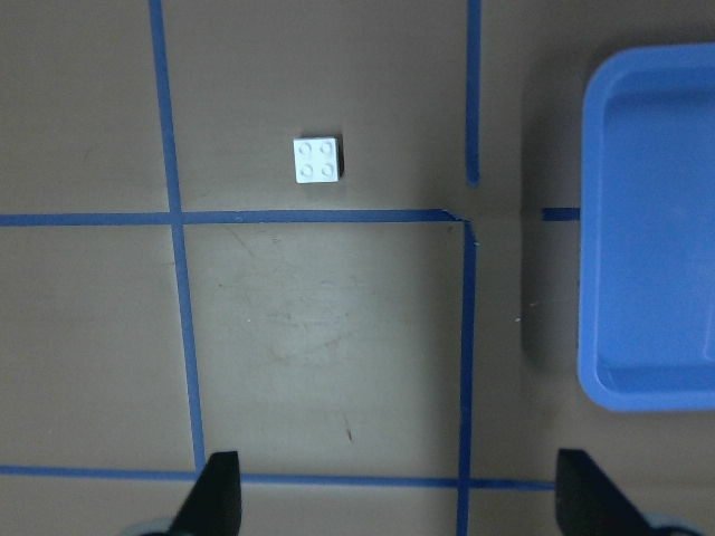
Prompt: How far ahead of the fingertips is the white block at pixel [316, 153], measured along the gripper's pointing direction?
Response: 251 millimetres

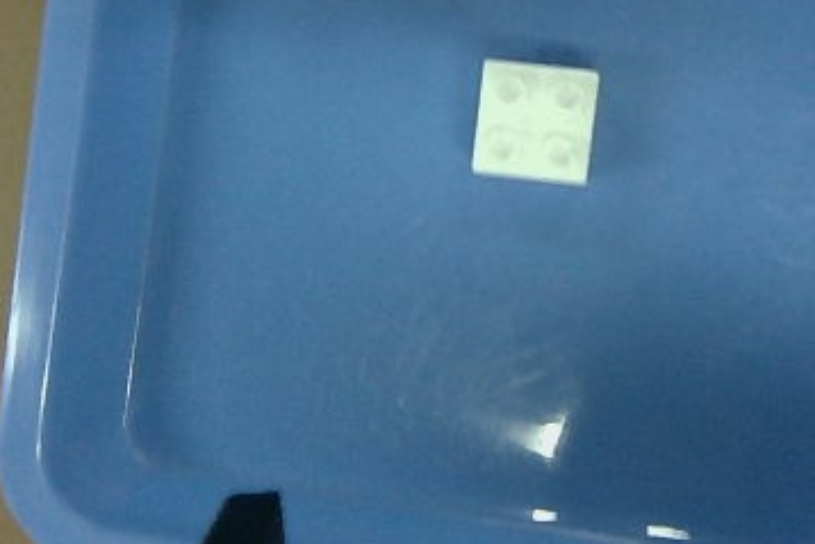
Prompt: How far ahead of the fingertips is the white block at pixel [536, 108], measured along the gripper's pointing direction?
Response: 158 millimetres

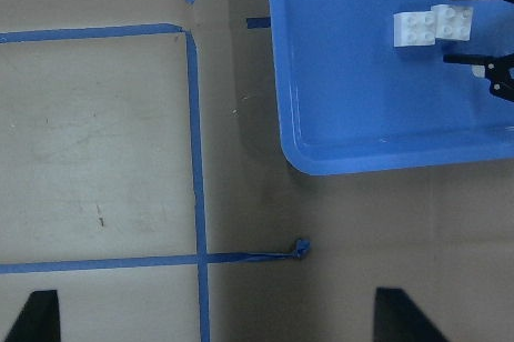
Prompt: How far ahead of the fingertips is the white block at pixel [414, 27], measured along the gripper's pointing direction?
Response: 343 millimetres

